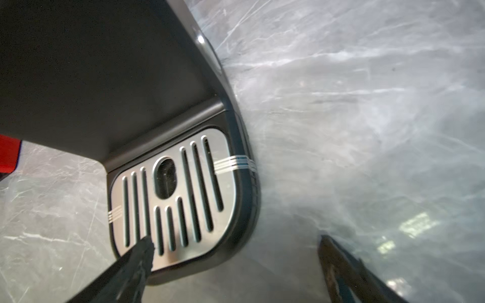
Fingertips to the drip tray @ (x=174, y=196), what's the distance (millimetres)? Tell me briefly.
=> The drip tray is 50 mm away.
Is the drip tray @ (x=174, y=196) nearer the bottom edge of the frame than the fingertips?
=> No.
